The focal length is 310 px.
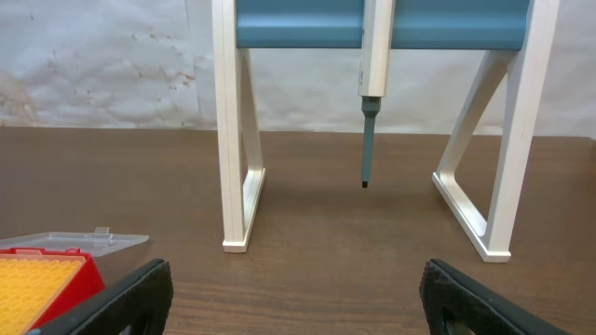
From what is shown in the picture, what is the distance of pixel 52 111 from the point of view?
637mm

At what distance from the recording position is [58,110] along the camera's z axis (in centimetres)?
63.6

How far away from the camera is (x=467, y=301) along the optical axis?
0.07 metres

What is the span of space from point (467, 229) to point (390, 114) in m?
0.31

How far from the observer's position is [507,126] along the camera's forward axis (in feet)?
0.95

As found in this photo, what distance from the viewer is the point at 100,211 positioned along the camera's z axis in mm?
405

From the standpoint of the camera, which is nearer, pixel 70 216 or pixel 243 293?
pixel 243 293

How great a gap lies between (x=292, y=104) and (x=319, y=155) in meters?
0.13

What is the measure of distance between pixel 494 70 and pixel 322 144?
311 mm

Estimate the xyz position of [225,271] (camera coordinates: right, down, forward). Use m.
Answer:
(-0.074, 0.107, 0.320)

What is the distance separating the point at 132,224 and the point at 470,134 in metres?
0.45

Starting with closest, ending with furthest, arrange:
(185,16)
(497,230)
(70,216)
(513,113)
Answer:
(513,113) → (497,230) → (70,216) → (185,16)

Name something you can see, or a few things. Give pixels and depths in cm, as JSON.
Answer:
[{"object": "pipette", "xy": [371, 102], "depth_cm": 27.8}, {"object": "box", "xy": [37, 278], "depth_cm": 23.9}]

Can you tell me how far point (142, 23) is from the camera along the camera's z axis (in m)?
0.55

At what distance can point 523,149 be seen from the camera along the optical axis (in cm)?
28.5

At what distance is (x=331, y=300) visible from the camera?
0.29 m

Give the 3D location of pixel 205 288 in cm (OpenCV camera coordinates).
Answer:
(-9.0, 11.7, 30.2)

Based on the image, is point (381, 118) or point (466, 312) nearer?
point (466, 312)
